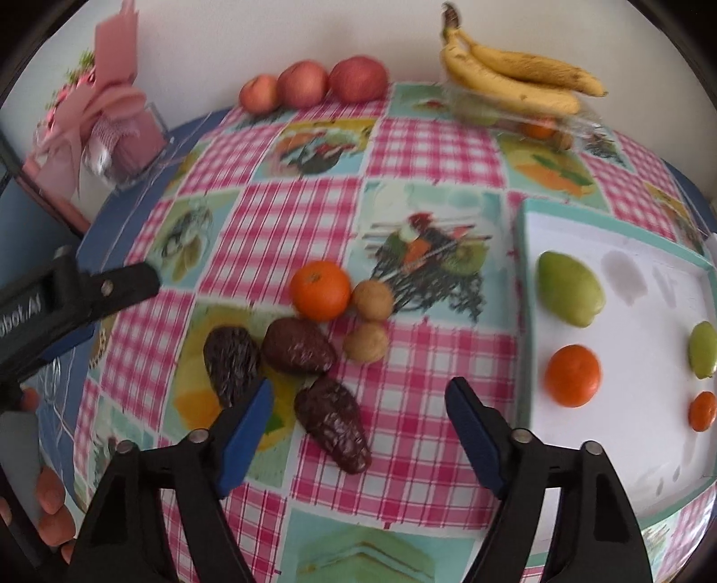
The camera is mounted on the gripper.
**Fingers open to 44 millimetres. Is the small brown fruit at x=372, y=298 too wide for them?
a. Yes
b. No**
b

**Hey, how would you shift the small brown fruit at x=372, y=298 so it ends up where the dark wrinkled fruit at x=327, y=410 is? Use the camera's left/right, up/down and forward/back.
a. left 23 millimetres, then down 55 millimetres, then back 28 millimetres
b. right 23 millimetres, then down 55 millimetres, then back 28 millimetres
c. left 23 millimetres, then up 55 millimetres, then back 28 millimetres
d. right 23 millimetres, then up 55 millimetres, then back 28 millimetres**
a

